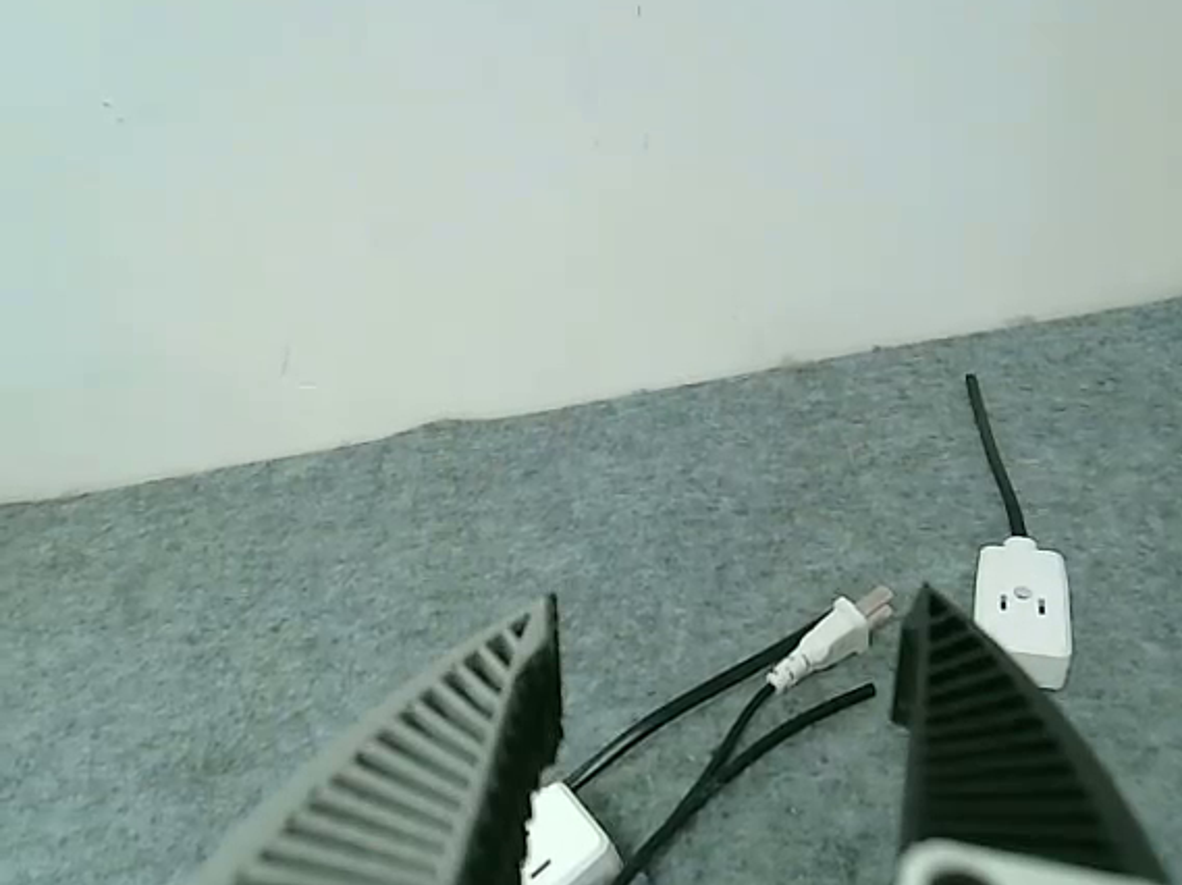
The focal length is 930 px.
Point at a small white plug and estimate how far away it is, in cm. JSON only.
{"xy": [842, 632], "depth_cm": 31.9}
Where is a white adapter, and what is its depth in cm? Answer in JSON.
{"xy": [1023, 591], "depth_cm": 32.0}
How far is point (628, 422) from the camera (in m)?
0.469
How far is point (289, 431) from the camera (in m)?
0.484
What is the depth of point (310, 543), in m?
0.430
